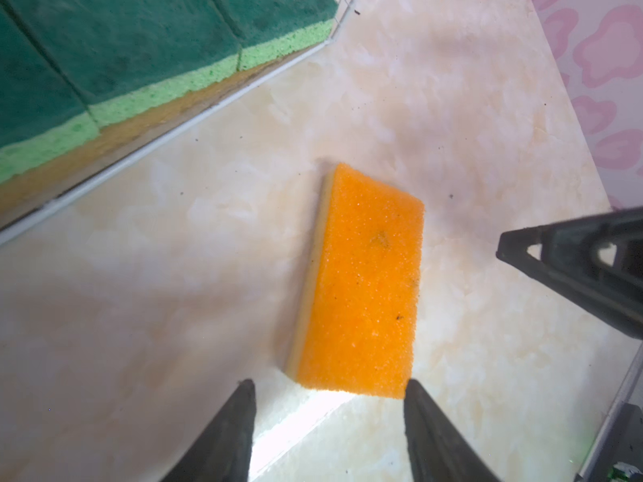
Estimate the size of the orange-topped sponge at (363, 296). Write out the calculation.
Real size ~ 11.4 cm
Edge pixels: (344, 390), (386, 184)
Size in pixels = sqrt((386 - 344)**2 + (390 - 184)**2) = 210 px
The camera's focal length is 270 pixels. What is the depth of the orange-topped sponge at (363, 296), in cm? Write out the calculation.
Distance = focal length * real size / size in pixels = 270 * 11.4 / 210 = 14.7 cm
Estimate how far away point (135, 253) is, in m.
0.124
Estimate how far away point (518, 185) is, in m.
0.282
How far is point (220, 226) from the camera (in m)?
0.143
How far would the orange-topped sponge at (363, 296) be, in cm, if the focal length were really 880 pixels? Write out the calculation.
Distance = focal length * real size / size in pixels = 880 * 11.4 / 210 = 47.8 cm
